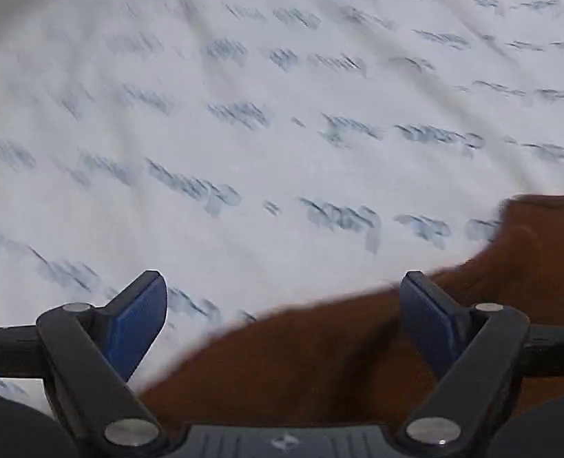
How far does the point at <421, 222> sit from the point at <559, 367> (inches)?
6.2
How far are the point at <200, 295> and the point at <106, 390> from each other (inches)?
5.8
Tell me how far into the scene the point at <559, 367> sits, measured from the camera. (in inches)
3.6
Estimate the camera's range to the point at <421, 222>. (in inches)
9.6
Of the point at <139, 256> and the point at <106, 390>, which is a longer way from the camera?
point at <139, 256>
So how far is the point at <464, 297> from the point at <505, 181> (inches)?
3.4
What depth does the camera see the point at <464, 297> at (inches)?
8.1
